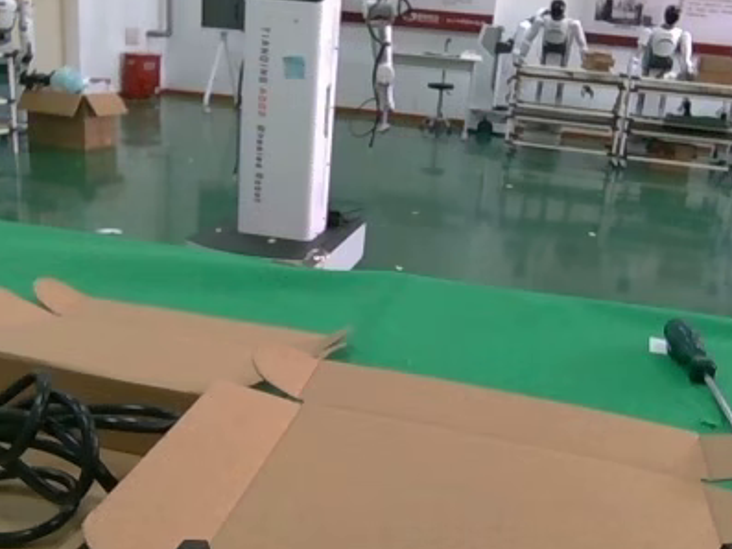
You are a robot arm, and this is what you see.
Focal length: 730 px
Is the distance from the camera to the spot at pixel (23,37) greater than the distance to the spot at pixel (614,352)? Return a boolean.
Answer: True
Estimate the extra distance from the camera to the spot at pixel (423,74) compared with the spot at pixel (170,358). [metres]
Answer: 5.98 m.
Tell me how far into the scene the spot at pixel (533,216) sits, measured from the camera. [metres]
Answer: 4.30 m.
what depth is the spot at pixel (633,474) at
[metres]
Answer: 0.43 m.
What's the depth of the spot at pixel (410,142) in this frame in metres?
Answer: 6.06 m.
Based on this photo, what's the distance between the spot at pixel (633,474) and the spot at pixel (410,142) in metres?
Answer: 5.77 m.
